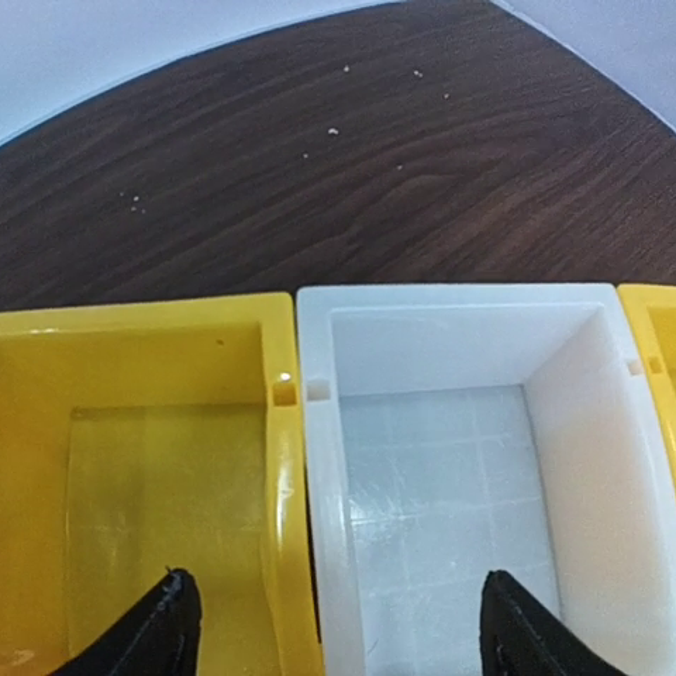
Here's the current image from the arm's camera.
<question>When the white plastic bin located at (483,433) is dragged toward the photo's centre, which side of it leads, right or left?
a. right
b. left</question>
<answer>b. left</answer>
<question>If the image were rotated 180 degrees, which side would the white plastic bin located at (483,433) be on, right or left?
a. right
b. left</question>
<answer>b. left</answer>
